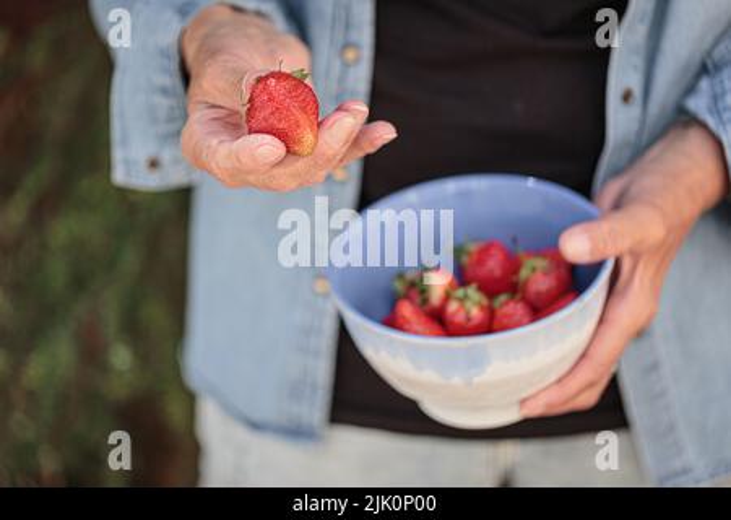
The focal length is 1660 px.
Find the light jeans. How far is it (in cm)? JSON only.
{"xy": [398, 457], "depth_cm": 101.9}
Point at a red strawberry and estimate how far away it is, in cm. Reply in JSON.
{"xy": [285, 111], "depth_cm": 80.6}
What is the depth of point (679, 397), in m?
0.982
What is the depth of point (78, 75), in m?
1.359
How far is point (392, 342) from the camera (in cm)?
85.3
